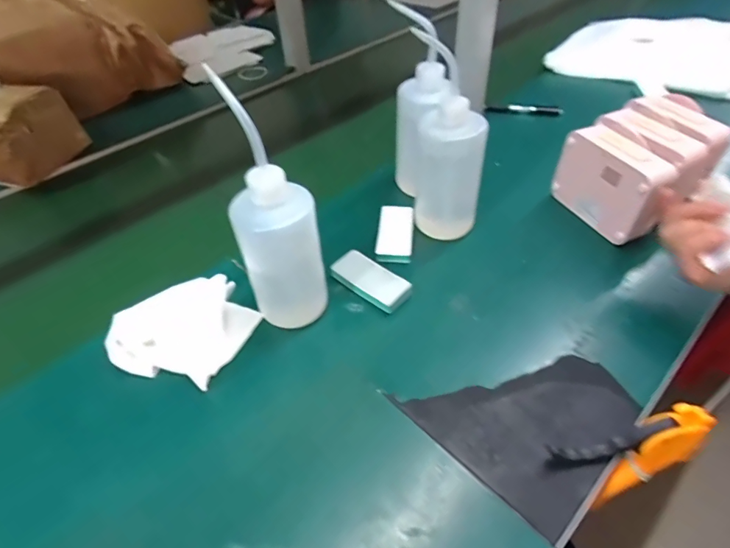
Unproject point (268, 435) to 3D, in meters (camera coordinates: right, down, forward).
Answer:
(-0.091, 0.154, 0.425)

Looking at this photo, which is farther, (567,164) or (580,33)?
(580,33)

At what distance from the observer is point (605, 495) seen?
0.390 m

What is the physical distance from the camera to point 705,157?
0.525 meters

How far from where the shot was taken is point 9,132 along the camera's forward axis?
0.636m

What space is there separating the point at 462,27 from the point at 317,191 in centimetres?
48.4

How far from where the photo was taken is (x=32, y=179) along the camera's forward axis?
2.248ft

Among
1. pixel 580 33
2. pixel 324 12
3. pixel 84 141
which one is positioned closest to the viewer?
pixel 84 141

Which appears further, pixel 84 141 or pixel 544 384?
pixel 84 141

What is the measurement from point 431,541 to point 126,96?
3.128ft

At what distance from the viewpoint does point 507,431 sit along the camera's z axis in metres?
0.388

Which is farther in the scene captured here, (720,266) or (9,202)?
(9,202)

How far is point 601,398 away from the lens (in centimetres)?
40.2

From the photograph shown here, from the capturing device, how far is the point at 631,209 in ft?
1.646

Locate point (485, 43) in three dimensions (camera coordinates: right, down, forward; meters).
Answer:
(0.175, -0.336, 0.651)

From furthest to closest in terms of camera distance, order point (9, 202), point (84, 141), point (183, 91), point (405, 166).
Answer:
point (183, 91) → point (84, 141) → point (9, 202) → point (405, 166)

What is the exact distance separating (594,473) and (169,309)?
1.429 ft

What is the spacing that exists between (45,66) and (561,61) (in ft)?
3.962

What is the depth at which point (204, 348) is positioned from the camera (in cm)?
46.1

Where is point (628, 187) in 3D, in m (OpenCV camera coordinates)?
(0.295, -0.097, 0.499)

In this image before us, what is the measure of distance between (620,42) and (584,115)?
0.228 m

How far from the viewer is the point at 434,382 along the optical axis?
43.9 centimetres

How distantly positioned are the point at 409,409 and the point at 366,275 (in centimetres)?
16.8
